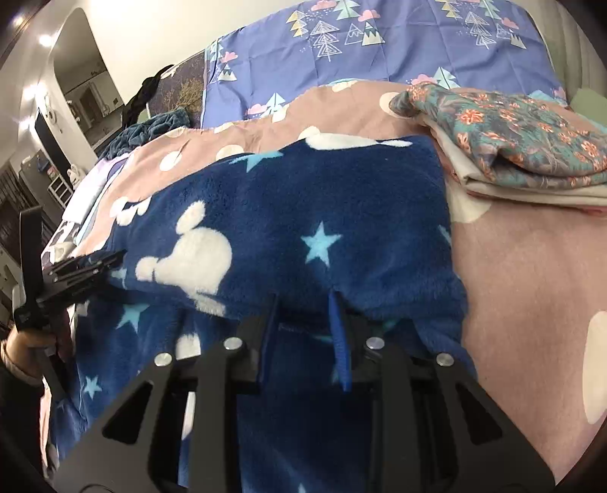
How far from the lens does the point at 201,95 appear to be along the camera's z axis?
32.57 inches

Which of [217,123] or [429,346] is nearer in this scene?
[429,346]

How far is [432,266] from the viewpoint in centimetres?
10.3

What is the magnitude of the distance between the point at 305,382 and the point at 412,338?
0.06 meters

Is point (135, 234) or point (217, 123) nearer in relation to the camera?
point (135, 234)

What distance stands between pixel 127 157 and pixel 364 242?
2.786ft

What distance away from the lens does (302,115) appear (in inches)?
18.97

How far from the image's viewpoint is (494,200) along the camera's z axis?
12.7 centimetres

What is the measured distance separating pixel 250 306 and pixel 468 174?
6.07 inches

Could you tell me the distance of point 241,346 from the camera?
7.2 centimetres

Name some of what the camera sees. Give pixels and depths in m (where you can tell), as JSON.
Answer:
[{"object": "folded floral cloth", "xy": [523, 140]}, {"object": "navy fleece garment", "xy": [288, 223], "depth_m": 0.127}]

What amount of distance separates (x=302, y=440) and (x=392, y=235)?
0.370 ft

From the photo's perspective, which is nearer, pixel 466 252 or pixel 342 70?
pixel 466 252

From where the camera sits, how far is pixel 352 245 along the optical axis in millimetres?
116

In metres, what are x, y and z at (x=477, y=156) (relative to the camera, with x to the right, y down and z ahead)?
(0.105, -0.051, 0.106)

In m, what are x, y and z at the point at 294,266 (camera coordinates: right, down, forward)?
(-0.005, 0.013, 0.118)

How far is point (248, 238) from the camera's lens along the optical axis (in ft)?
0.41

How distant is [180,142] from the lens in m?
0.58
